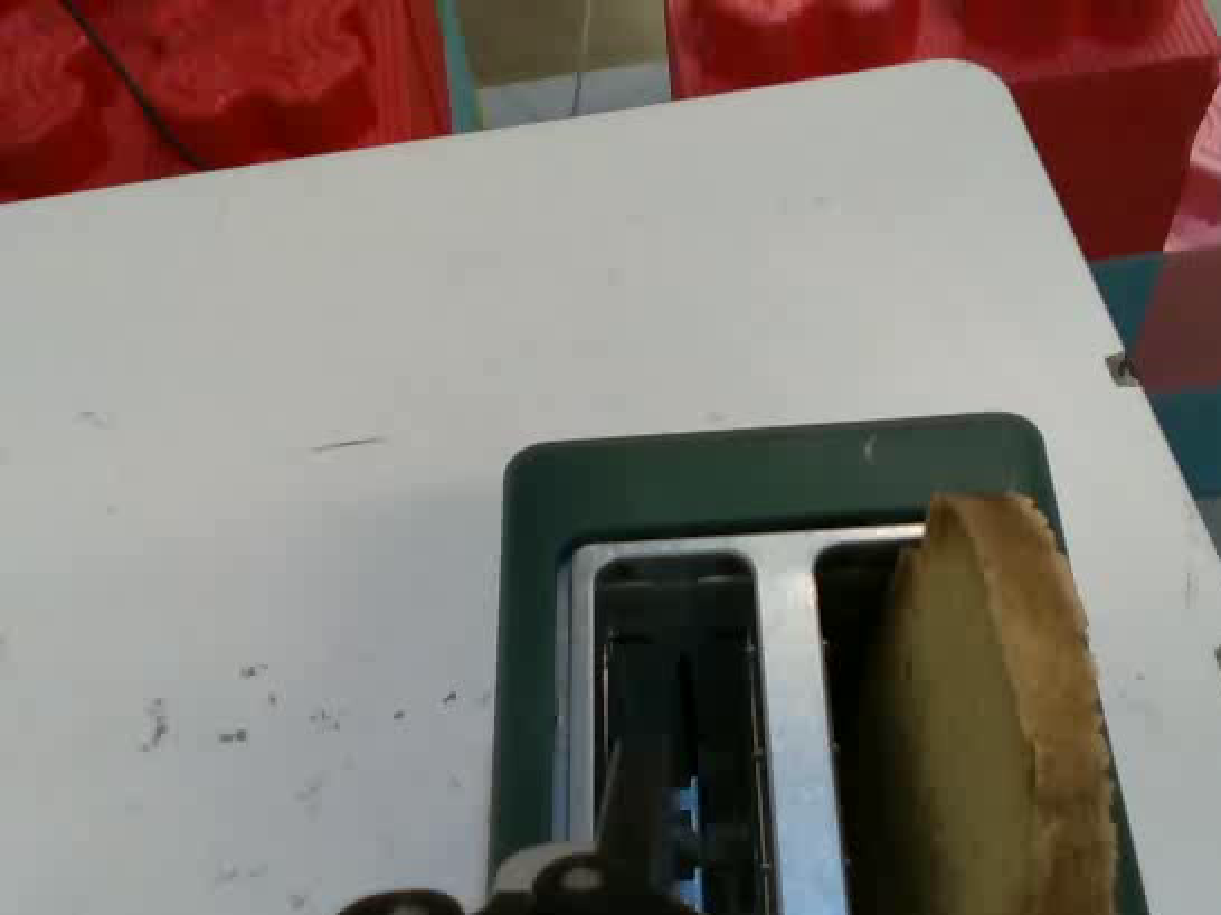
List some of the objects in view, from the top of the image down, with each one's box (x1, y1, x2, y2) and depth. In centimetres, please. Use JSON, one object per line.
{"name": "red toy block", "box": [666, 0, 1221, 257], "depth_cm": 78.9}
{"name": "red toy block", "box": [0, 0, 452, 201], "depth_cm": 68.7}

